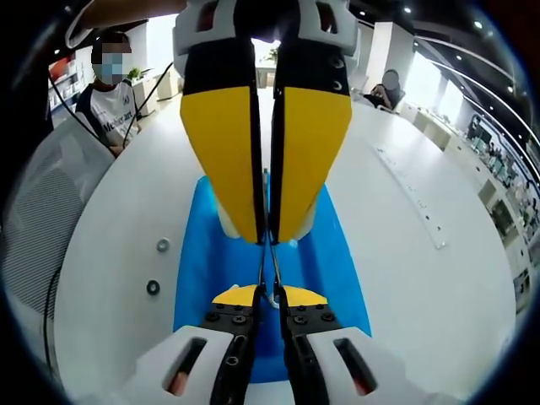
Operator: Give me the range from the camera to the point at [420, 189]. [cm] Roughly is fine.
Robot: 28cm from the camera.
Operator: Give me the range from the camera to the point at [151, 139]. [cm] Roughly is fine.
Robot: 32cm from the camera.
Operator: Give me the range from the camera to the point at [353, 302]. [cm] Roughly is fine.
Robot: 10cm from the camera.
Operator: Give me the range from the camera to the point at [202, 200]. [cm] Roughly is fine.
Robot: 15cm from the camera.
